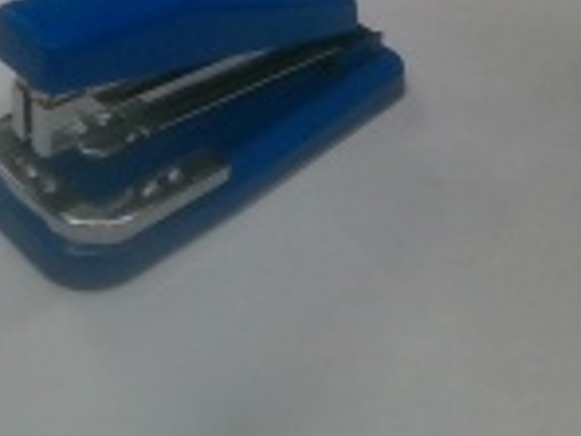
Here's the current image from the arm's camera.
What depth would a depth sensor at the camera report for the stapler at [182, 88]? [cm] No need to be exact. 22 centimetres
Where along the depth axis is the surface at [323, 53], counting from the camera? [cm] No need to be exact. 25 centimetres
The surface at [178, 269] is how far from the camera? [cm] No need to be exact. 21 centimetres
